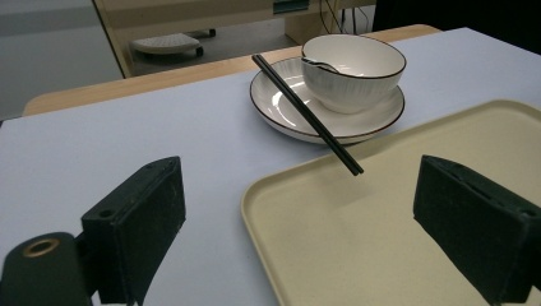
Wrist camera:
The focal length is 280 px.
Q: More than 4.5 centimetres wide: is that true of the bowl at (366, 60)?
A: yes
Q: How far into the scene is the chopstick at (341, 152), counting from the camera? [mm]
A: Close to 243 millimetres.
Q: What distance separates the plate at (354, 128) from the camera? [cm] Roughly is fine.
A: About 31 centimetres.
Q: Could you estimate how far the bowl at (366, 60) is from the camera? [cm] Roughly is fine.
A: Estimated at 34 centimetres.
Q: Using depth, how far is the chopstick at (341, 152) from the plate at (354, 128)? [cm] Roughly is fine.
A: approx 8 centimetres
